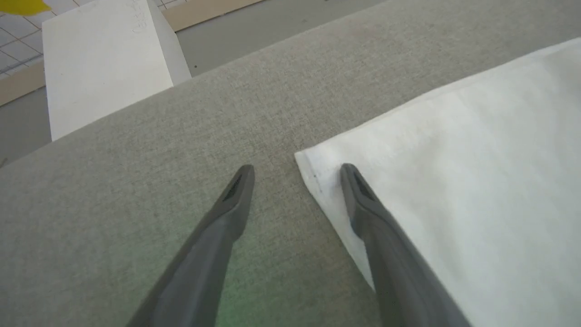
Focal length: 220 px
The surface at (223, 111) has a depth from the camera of 11.9 cm.
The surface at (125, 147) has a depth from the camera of 11.6 cm.
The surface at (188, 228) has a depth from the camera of 10.0 cm.
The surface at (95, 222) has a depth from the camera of 10.4 cm.
